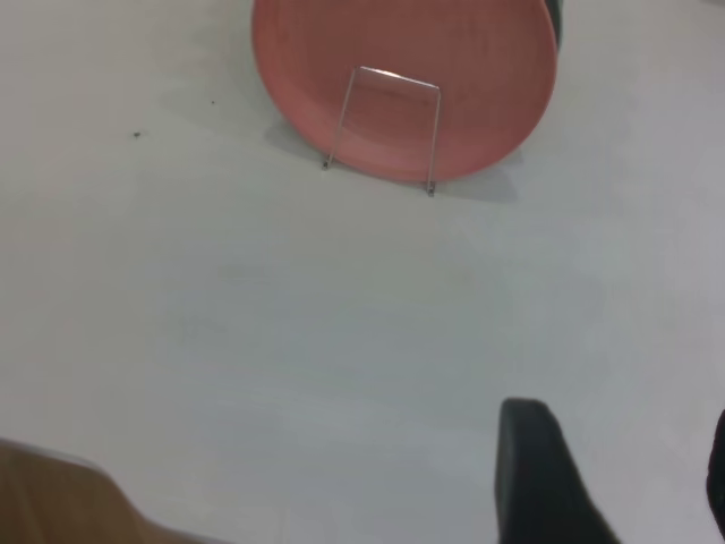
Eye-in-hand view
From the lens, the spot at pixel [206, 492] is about 15.9 in away.
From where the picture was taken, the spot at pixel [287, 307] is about 18.5 in away.
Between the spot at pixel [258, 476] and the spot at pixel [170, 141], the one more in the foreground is the spot at pixel [258, 476].
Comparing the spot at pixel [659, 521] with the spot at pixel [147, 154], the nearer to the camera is the spot at pixel [659, 521].
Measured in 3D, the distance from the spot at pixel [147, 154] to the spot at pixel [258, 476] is 10.4 in.
